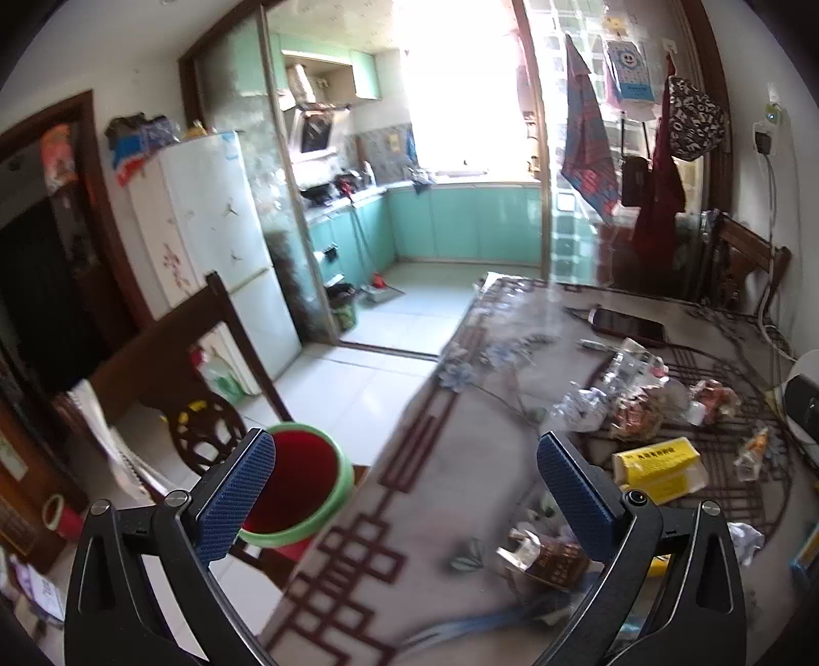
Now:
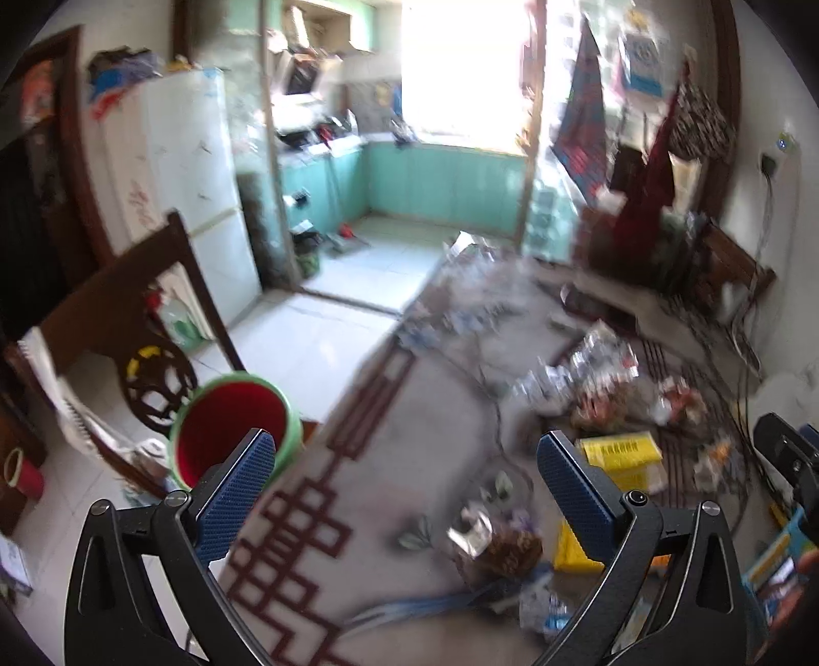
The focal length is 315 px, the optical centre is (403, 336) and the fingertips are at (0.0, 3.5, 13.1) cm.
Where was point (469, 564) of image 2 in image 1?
[520, 579]
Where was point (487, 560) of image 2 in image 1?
[537, 573]
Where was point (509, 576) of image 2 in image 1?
[559, 587]
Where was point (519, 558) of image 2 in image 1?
[567, 569]
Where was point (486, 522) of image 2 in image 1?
[534, 538]
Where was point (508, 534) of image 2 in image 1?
[555, 546]
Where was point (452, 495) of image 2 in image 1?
[500, 518]
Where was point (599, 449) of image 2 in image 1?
[636, 456]
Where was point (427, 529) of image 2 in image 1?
[478, 551]
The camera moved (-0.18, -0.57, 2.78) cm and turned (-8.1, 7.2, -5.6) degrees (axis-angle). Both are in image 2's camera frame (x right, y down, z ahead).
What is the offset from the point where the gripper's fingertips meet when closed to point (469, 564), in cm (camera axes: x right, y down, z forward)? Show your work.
In image 1: (520, 579)
Lens distortion: too large to triangulate
Depth by eye ≈ 23.7 cm
Right of the camera ≈ 6.2 cm
Down from the camera ≈ 21.6 cm
From the fingertips = (right, down, depth) - fingertips = (6.2, 21.6, 23.7) - (0.0, 3.5, 13.1) = (6.2, 18.1, 10.6) cm
Between the fingers? no
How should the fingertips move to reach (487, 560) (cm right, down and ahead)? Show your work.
In image 1: (537, 573)
Lens distortion: too large to triangulate
Depth by eye ≈ 21.8 cm
Right of the camera ≈ 7.4 cm
Down from the camera ≈ 19.7 cm
From the fingertips = (right, down, depth) - fingertips = (7.4, 19.7, 21.8) - (0.0, 3.5, 13.1) = (7.4, 16.2, 8.7) cm
Between the fingers? no
